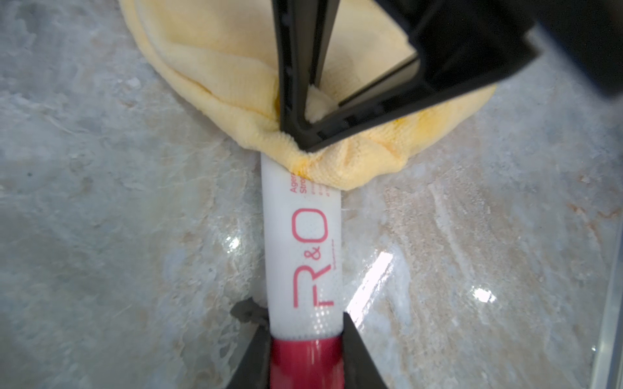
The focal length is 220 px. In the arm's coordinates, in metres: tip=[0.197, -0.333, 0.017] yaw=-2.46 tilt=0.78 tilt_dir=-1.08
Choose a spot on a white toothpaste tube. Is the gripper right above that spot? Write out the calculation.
White toothpaste tube: at (301, 255)
Going straight down, the gripper lands at: (308, 319)
Offset right in the image ≈ -0.006 m
Offset up in the image ≈ 0.024 m
Image right, in the arm's axes = (cos(yaw), sin(yaw)) = (cos(-2.46), sin(-2.46)) = (-0.777, -0.630)
Image up, in the arm's axes = (-sin(yaw), cos(yaw)) = (0.630, -0.777)
Move = offset right × image right + offset up × image up = -0.006 × (-0.777, -0.630) + 0.024 × (0.630, -0.777) = (0.020, -0.015) m
New position = tip + move = (0.197, -0.333) + (0.020, -0.015) = (0.217, -0.348) m
Distance to move = √(0.020² + (-0.015)²) = 0.025 m
Lined up (within 0.02 m)? 0.025 ≥ 0.02, so no
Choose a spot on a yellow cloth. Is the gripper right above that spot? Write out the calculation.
Yellow cloth: at (208, 60)
Going straight down, the gripper lands at: (308, 319)
Offset right in the image ≈ -0.049 m
Offset up in the image ≈ 0.106 m
Image right, in the arm's axes = (cos(yaw), sin(yaw)) = (cos(-2.46), sin(-2.46)) = (-0.777, -0.630)
Image up, in the arm's axes = (-sin(yaw), cos(yaw)) = (0.630, -0.777)
Move = offset right × image right + offset up × image up = -0.049 × (-0.777, -0.630) + 0.106 × (0.630, -0.777) = (0.105, -0.051) m
New position = tip + move = (0.197, -0.333) + (0.105, -0.051) = (0.302, -0.384) m
Distance to move = √(0.105² + (-0.051)²) = 0.117 m
Lined up (within 0.02 m)? 0.117 ≥ 0.02, so no
